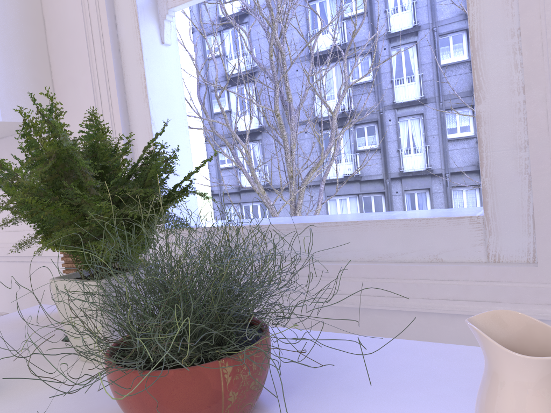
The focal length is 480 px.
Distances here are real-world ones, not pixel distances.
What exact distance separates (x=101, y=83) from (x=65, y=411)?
122cm

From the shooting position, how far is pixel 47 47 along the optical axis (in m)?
1.81

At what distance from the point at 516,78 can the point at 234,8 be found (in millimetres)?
4827

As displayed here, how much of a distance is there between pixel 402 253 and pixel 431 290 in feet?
0.39

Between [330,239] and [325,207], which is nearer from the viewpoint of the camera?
[330,239]

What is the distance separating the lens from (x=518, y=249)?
1.06 m

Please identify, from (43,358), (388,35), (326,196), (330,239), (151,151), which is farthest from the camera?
(326,196)

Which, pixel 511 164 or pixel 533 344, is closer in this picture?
pixel 533 344

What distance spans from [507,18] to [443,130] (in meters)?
3.43

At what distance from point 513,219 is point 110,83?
1.33 metres

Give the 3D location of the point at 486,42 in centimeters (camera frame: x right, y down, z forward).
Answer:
(46, -36, 104)

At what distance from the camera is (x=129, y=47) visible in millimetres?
1629

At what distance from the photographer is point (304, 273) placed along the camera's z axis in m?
1.32

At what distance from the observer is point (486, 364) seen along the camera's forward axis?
0.50 m

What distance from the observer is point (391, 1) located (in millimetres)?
4392

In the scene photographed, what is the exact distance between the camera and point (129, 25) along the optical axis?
1.62 metres

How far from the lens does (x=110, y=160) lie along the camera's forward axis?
2.86ft

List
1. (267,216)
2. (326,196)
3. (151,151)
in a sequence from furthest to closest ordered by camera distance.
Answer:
(267,216) > (326,196) > (151,151)

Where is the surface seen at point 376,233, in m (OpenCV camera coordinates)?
(0.26, 0.07, 1.23)

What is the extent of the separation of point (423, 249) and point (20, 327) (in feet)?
3.50

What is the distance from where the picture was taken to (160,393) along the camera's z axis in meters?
0.58

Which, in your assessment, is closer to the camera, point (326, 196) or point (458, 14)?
point (458, 14)

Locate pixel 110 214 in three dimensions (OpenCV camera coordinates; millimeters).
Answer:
(-294, 15, 851)
